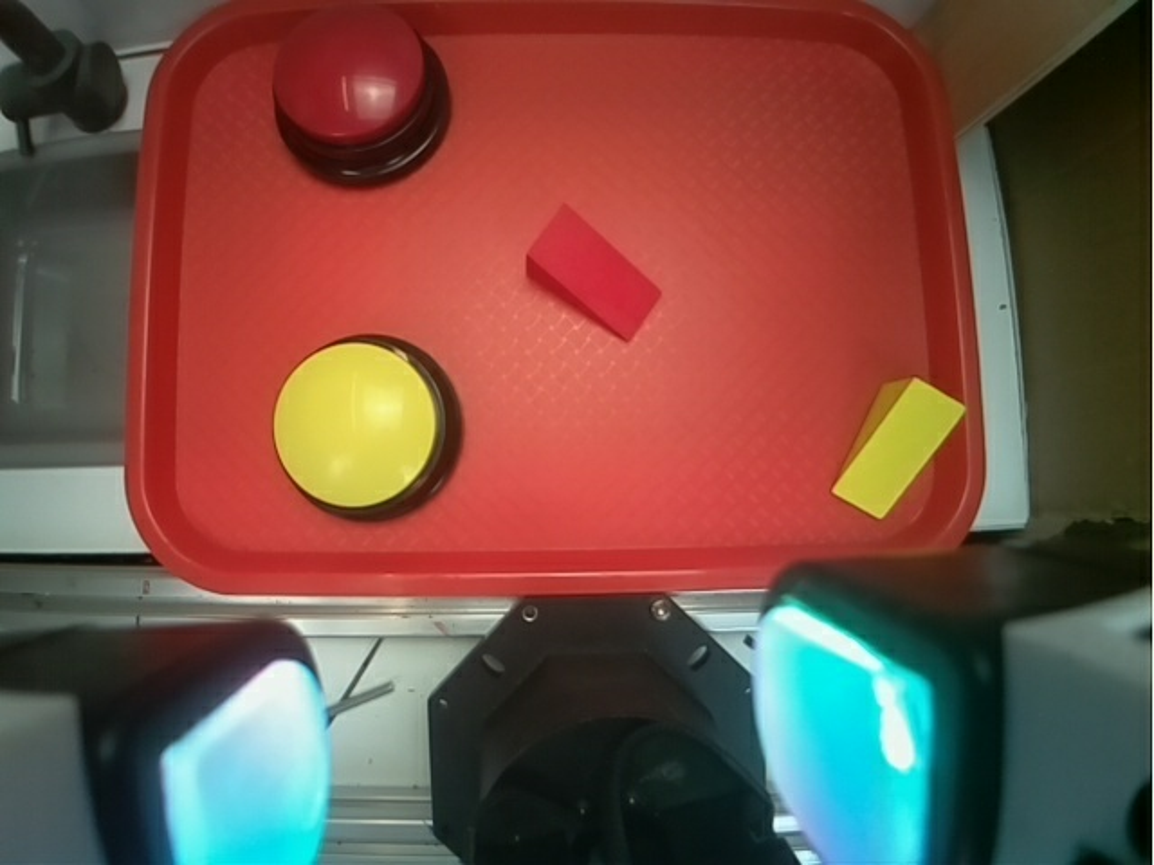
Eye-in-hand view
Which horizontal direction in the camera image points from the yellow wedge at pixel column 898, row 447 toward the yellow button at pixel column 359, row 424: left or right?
left

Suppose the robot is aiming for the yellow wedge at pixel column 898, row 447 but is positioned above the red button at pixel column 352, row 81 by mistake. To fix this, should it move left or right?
right

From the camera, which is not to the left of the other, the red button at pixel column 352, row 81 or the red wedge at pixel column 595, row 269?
the red wedge

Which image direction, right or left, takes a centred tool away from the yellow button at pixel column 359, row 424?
right

